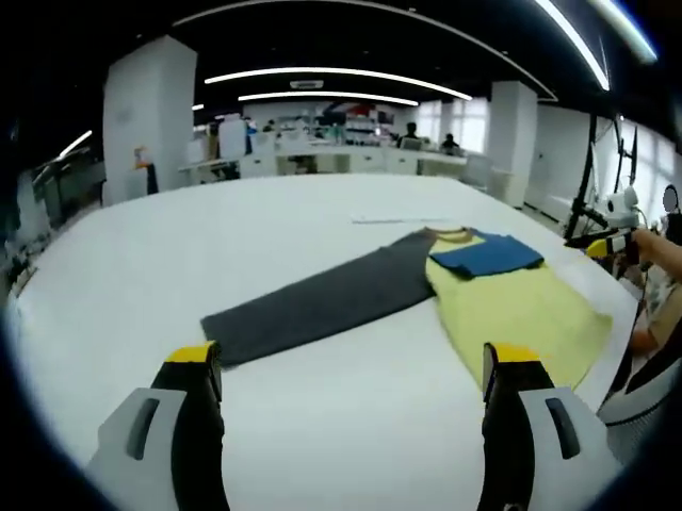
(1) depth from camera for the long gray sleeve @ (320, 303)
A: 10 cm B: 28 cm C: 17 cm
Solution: B
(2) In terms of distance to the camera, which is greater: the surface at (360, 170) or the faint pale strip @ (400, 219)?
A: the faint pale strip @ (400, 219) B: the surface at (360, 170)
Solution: B
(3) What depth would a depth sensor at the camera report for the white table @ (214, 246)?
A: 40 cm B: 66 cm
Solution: A
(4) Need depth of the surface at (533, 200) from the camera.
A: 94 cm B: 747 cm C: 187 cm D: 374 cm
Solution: D
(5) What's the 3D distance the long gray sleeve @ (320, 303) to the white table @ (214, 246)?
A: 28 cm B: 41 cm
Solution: A
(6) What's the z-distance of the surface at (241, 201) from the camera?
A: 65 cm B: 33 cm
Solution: A
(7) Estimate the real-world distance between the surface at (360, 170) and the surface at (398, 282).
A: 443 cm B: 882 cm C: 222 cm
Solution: C
